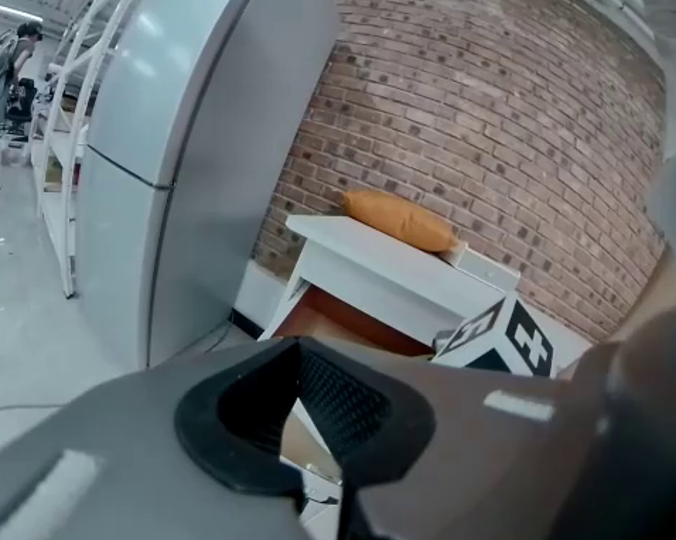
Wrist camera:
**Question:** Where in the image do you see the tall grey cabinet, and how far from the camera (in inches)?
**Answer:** (x=204, y=116), 12.3 inches

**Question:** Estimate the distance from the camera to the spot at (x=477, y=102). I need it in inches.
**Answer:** 24.4 inches.

